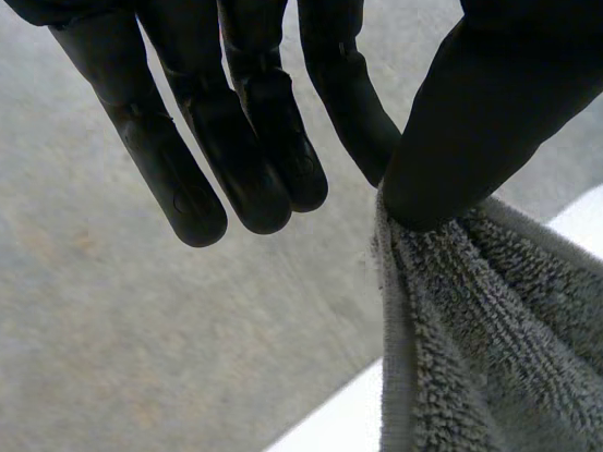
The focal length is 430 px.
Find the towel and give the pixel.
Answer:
(509, 354)

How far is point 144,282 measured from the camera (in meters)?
0.633

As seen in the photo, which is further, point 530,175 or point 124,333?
point 530,175

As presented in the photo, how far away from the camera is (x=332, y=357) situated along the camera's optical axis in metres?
0.699

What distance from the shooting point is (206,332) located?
649mm

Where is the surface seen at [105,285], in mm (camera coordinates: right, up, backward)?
(-281, -86, -618)

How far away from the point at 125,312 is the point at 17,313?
136 mm

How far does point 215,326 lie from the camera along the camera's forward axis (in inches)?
25.73

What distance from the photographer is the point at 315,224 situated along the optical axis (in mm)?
718

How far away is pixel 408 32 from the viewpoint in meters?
0.816

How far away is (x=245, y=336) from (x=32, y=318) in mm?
295

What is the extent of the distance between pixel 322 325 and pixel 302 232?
156 mm

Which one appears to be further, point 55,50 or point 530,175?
point 530,175

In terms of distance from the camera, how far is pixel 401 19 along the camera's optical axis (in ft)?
2.675

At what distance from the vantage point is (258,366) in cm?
66.4

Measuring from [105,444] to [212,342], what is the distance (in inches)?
7.78

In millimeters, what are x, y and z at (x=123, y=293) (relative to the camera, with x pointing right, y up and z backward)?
(-257, -98, -623)

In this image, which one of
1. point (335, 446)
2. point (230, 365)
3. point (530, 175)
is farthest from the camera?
point (530, 175)
